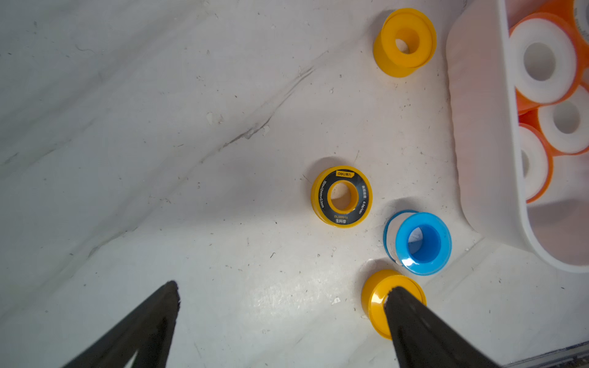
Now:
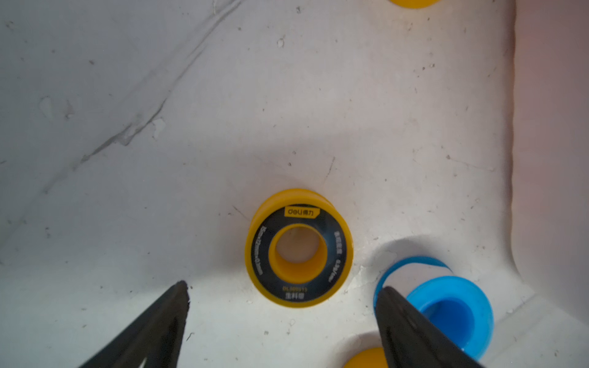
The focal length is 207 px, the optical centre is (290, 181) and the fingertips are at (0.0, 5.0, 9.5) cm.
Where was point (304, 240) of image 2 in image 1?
[342, 196]
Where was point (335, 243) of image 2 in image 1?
[362, 192]
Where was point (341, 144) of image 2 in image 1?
[362, 143]
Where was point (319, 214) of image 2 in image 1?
[354, 175]
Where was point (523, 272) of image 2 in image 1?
[471, 222]
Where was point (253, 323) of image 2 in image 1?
[311, 248]
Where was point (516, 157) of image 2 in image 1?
[458, 154]
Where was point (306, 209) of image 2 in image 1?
[347, 172]
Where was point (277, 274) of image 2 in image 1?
[331, 208]
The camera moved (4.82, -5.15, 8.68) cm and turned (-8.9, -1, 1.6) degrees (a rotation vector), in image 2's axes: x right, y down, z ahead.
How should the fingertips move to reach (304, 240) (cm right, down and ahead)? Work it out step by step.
Same point in image 1: (342, 196)
Lens distortion: small
Without the rotation = (342, 196) rotated by (8.9, 1, -1.6) degrees = (346, 162)
Shift in y = 162 − 240 = -78 px
Pixels from centre = 162 − 181 = -19 px
Depth = (focal length × move down − pixels from centre × move ahead) ÷ shift = (207 × (-5.15) − (-19) × 8.68) ÷ (-78) = (-1066.05 − (-164.92)) ÷ (-78) = -901.13 ÷ (-78) = 11.6 cm
Right of the camera ≈ 0.8 cm
Down from the camera ≈ 3.1 cm
From the fingertips = (right, down, depth) − fingertips = (0.8, 3.1, 11.6) − (0.0, 5.0, 9.5) = (0.8, -1.9, 2.1) cm
If I closed now, would that point be between the fingertips? no
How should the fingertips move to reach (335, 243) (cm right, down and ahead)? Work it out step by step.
Same point in image 1: (362, 192)
Lens distortion: small
Without the rotation = (362, 192) rotated by (8.9, 1, -1.6) degrees = (366, 158)
Shift in y = 158 − 243 = -85 px
Pixels from centre = 158 − 181 = -23 px
Depth = (focal length × move down − pixels from centre × move ahead) ÷ shift = (207 × (-5.15) − (-23) × 8.68) ÷ (-85) = (-1066.05 − (-199.64)) ÷ (-85) = -866.41 ÷ (-85) = 10.2 cm
Right of the camera ≈ 2.3 cm
Down from the camera ≈ 2.9 cm
From the fingertips = (right, down, depth) − fingertips = (2.3, 2.9, 10.2) − (0.0, 5.0, 9.5) = (2.3, -2.1, 0.7) cm
If I closed now, would that point be between the fingertips? no
